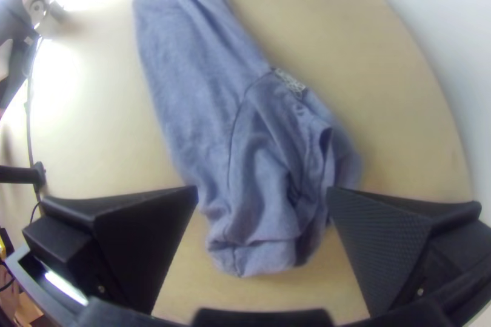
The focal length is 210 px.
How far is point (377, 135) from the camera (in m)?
0.253
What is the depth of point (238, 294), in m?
0.207
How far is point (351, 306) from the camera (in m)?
0.213
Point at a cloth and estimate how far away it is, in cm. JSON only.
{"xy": [262, 152], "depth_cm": 19.2}
